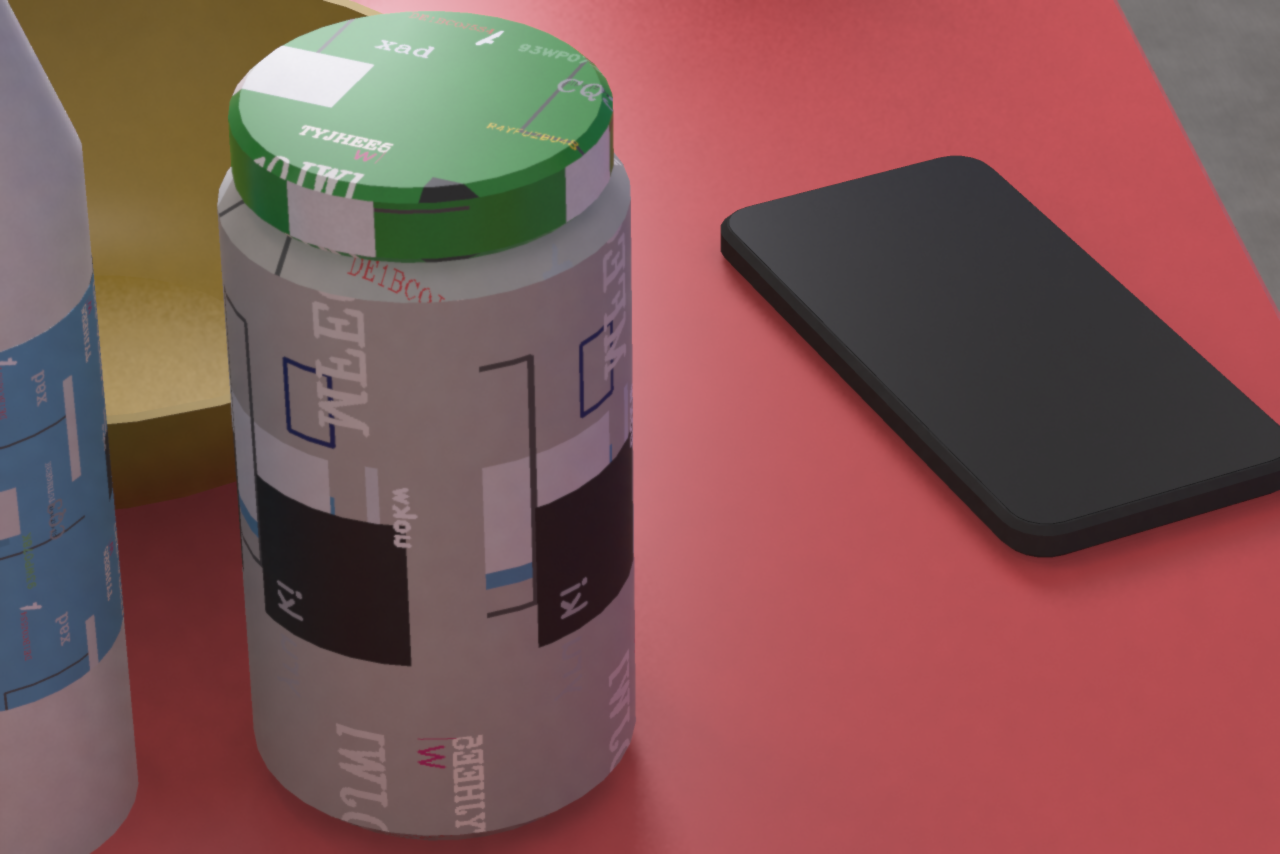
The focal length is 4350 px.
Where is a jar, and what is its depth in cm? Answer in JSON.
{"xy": [432, 420], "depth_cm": 76.1}
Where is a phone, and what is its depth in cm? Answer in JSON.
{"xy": [1005, 355], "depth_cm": 94.5}
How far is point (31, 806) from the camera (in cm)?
80.2
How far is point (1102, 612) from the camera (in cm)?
88.0
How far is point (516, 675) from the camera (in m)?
0.795
